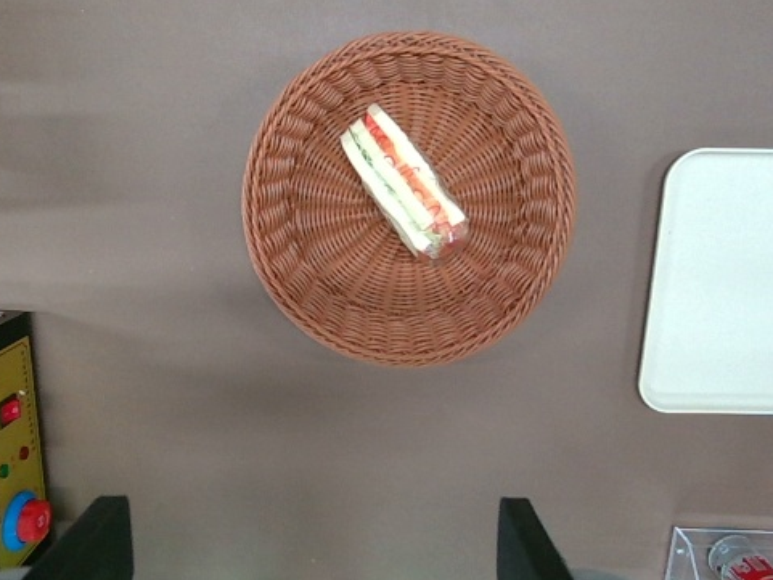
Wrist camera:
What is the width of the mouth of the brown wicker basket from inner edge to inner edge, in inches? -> 11in
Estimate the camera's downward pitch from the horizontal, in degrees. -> 77 deg
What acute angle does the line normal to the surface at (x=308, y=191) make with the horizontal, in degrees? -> 86 deg
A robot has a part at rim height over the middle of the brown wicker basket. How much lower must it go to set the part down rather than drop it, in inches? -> 2in
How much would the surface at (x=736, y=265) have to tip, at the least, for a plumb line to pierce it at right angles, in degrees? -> 1 deg
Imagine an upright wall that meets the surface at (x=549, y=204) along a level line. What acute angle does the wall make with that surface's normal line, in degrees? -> 59 deg
